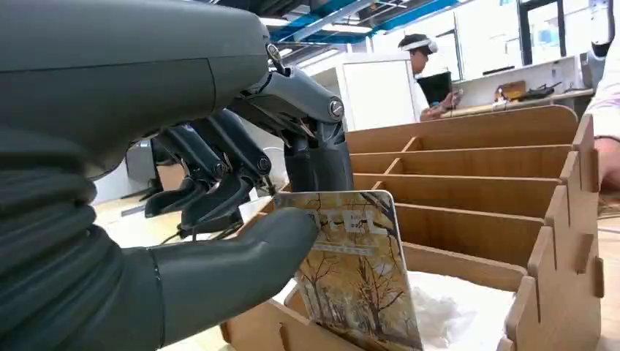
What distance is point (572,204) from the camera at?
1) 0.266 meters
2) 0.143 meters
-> 2
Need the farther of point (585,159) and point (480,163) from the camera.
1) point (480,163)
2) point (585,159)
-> 1
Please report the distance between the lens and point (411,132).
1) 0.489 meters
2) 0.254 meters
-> 2
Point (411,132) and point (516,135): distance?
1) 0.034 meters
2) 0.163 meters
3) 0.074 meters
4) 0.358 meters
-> 3
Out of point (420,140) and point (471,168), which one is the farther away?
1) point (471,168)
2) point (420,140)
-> 2
